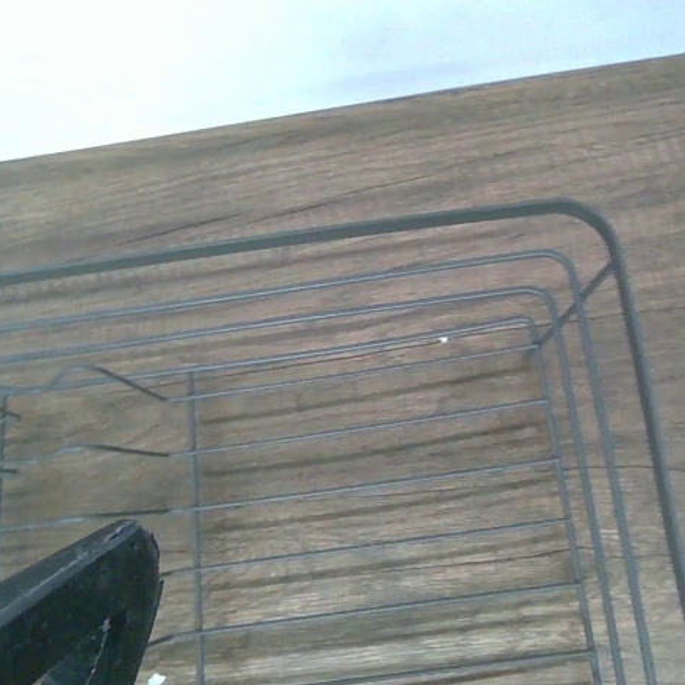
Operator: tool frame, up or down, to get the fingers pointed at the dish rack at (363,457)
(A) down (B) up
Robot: A
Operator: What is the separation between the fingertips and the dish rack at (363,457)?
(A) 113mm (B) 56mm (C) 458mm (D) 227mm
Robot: D
